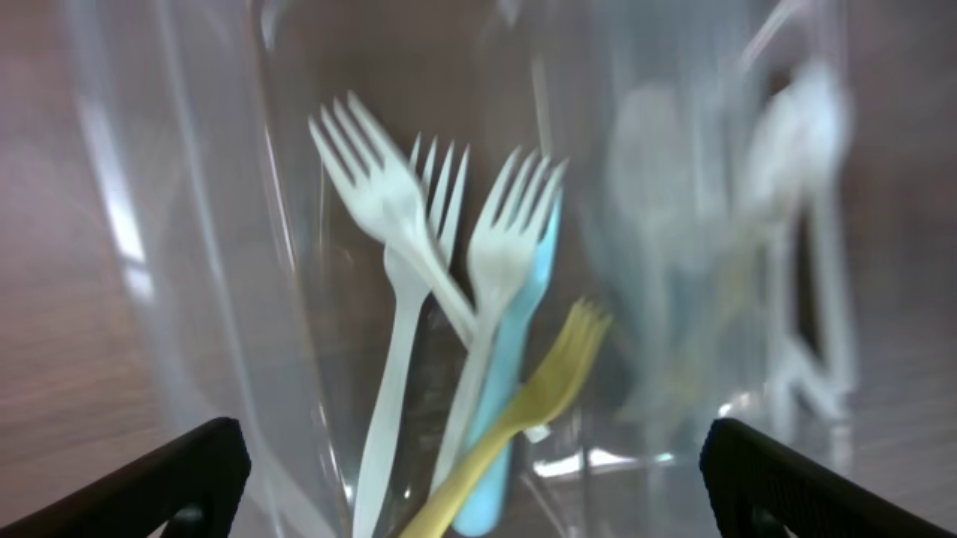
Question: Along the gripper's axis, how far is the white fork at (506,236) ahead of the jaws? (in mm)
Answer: 119 mm

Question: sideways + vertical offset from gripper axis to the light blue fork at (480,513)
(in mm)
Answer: 1 mm to the right; 126 mm down

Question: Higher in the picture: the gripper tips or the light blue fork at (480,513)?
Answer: the gripper tips

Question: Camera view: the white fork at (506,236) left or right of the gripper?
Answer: right

